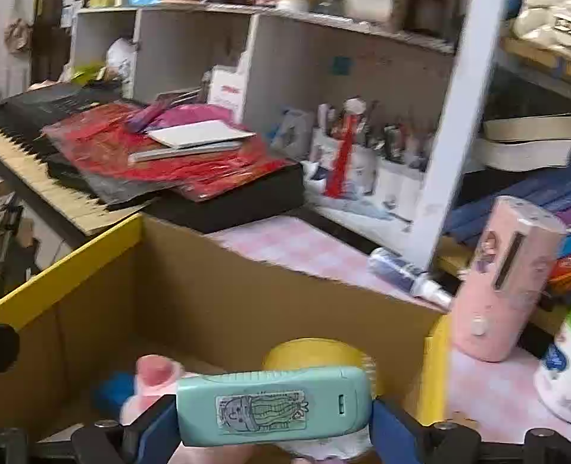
nearest pick (point (81, 456), point (58, 358)) ... point (81, 456)
farther from lens, point (341, 241) or point (330, 307) ... point (341, 241)
point (299, 320) → point (99, 66) length (mm) ... 1236
farther item, point (299, 320) vs point (375, 65) ... point (375, 65)
